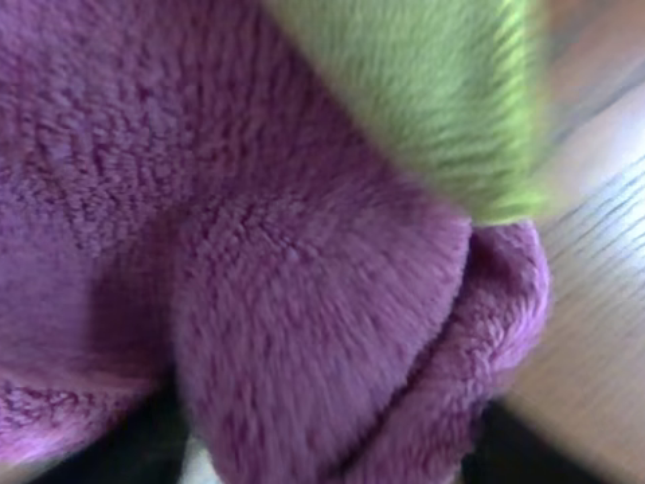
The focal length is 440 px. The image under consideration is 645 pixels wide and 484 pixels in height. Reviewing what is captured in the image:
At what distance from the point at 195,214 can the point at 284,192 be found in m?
0.02

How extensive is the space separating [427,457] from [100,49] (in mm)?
95

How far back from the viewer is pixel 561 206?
12.7 centimetres

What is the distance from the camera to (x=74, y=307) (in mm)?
89

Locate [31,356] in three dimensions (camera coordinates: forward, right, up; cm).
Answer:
(8.8, -6.0, -2.4)

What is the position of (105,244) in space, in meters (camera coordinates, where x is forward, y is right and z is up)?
(0.088, -0.044, 0.000)

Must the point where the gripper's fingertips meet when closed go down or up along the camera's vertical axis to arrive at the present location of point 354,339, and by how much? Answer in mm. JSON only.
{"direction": "up", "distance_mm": 18}

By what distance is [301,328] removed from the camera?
7.5 centimetres

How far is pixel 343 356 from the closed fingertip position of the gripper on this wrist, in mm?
26

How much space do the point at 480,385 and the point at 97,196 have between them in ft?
0.27

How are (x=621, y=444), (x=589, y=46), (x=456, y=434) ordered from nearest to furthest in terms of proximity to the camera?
(x=456, y=434)
(x=589, y=46)
(x=621, y=444)

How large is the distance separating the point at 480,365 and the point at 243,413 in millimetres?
43

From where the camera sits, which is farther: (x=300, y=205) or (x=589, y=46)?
(x=589, y=46)

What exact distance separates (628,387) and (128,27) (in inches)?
6.91

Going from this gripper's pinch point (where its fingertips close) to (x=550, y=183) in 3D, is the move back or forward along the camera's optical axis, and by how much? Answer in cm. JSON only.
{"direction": "forward", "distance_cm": 3.0}

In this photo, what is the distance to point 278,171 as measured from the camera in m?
0.09

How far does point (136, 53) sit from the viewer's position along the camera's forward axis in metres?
0.08

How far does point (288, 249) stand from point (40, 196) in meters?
0.05

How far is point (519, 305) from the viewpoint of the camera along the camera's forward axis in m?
0.09

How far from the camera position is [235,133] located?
87 mm

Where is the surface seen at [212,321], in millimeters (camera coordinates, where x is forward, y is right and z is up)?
(77, -19, -14)

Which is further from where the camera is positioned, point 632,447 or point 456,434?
point 632,447

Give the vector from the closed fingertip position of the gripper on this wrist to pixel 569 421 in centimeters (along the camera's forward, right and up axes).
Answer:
(4.5, 8.0, -2.3)

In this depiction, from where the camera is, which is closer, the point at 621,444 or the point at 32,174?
the point at 32,174

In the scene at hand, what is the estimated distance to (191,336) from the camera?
0.256 ft

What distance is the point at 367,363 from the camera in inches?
2.96

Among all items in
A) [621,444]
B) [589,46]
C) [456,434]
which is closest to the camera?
[456,434]
